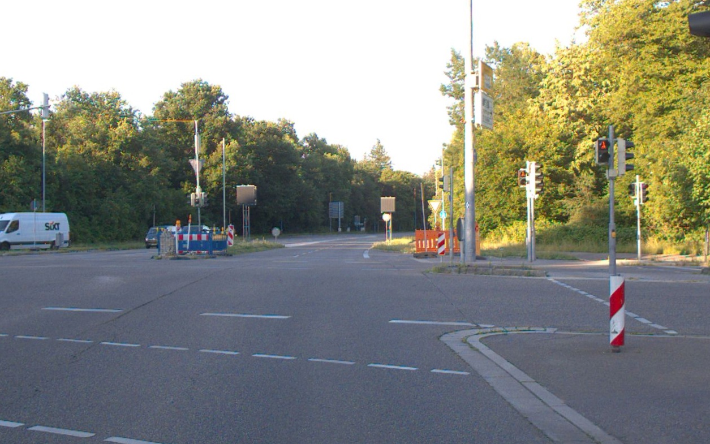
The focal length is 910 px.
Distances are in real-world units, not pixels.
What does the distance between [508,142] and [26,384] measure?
55.2m

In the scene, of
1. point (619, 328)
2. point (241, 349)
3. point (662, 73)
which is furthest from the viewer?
point (662, 73)

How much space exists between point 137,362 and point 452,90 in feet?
236

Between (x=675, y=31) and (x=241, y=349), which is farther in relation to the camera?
(x=675, y=31)

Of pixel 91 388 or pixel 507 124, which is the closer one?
pixel 91 388

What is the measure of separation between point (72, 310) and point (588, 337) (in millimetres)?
8418

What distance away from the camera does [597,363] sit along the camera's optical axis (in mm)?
9698

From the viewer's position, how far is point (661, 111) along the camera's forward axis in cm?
5719

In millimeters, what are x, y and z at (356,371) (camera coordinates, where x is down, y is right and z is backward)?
(1403, 16, -8963)

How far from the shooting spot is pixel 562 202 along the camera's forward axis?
60206 mm

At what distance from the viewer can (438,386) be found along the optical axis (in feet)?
27.1

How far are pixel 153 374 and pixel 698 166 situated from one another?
1502 inches

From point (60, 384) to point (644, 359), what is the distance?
19.4ft

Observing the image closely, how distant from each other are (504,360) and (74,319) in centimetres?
694

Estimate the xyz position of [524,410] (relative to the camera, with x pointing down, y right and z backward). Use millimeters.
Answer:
(1462, 1384, -7486)

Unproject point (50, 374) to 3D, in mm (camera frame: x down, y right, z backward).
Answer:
(1400, -2922, -8717)

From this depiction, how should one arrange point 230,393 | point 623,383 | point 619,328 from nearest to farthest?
point 230,393 < point 623,383 < point 619,328

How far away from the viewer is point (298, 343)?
11.0 m

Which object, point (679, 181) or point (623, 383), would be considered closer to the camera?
point (623, 383)

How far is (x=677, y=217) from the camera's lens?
47.2 meters

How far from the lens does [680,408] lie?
23.8 ft

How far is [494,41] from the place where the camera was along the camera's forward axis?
3084 inches

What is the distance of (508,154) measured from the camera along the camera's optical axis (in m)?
61.2
